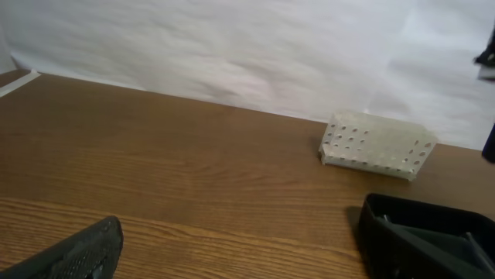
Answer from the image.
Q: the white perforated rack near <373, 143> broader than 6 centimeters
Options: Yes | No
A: Yes
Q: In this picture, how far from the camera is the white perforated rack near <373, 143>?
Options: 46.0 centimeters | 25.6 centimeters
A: 46.0 centimeters
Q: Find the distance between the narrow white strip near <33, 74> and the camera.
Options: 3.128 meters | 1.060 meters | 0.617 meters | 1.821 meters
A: 0.617 meters
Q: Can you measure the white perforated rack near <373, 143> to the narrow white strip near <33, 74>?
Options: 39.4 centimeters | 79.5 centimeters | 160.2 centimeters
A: 79.5 centimeters
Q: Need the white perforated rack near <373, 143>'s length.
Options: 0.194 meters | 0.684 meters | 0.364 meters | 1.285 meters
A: 0.194 meters
